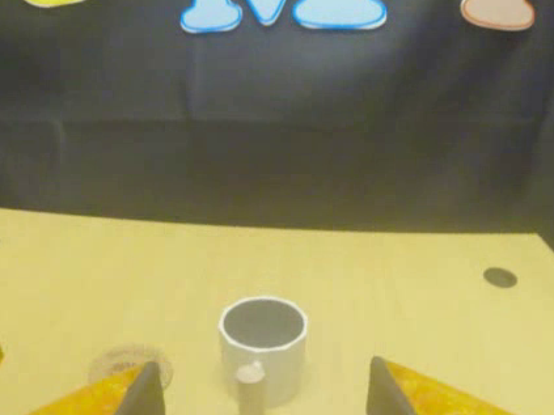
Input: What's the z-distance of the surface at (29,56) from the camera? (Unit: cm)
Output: 70.1 centimetres
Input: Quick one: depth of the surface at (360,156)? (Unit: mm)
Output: 708 millimetres
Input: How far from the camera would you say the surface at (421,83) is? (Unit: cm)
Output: 64.6 centimetres
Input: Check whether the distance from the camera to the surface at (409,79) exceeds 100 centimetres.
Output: no
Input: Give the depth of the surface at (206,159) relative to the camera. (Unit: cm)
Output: 74.2 centimetres
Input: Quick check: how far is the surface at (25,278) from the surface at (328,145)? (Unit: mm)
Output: 552 millimetres
